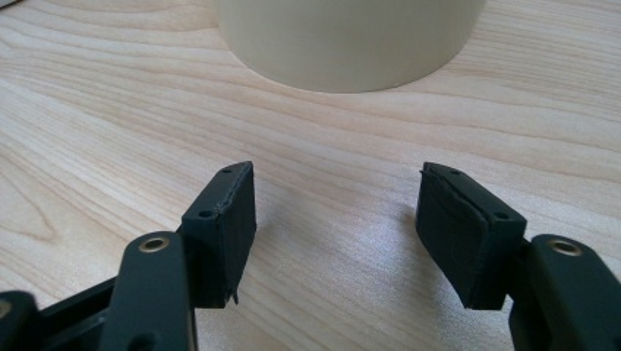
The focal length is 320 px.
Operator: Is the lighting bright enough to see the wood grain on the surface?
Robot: Yes, the light is bright enough that the grain lines show clearly.
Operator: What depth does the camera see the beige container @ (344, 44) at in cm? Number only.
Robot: 12
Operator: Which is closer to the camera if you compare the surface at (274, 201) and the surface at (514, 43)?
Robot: surface at (274, 201)
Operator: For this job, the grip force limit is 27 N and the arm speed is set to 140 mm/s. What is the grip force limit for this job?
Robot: The grip force limit is 27 N.
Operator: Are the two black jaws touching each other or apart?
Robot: The two black jaws are apart, with a gap between them.
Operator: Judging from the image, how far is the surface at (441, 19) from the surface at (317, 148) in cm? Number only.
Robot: 7
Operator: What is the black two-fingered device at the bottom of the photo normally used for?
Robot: It is normally used for grasping and holding objects.
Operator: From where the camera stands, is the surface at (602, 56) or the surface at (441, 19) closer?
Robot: surface at (441, 19)
